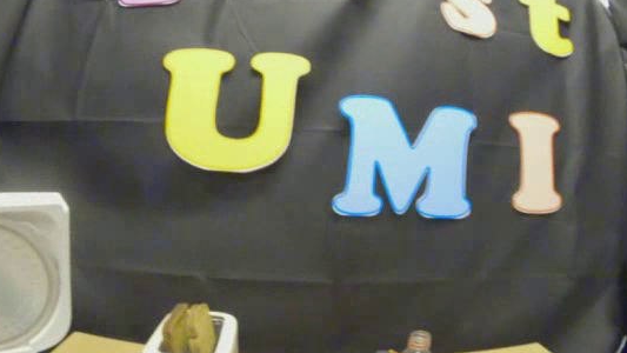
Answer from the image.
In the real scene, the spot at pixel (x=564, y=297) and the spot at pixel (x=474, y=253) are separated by 40.9 cm, point to point.
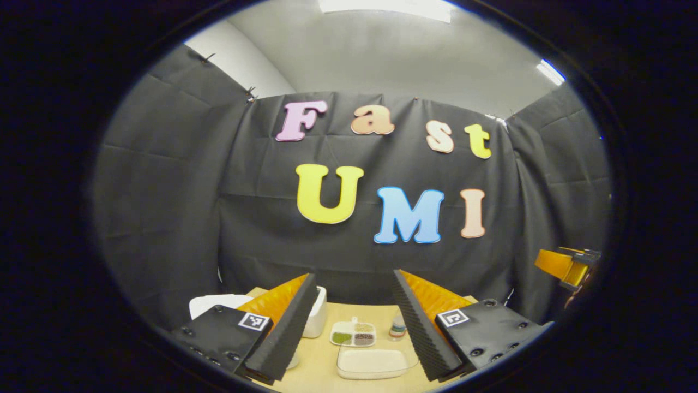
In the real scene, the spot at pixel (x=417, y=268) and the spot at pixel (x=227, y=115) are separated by 158.8 cm, point to point.
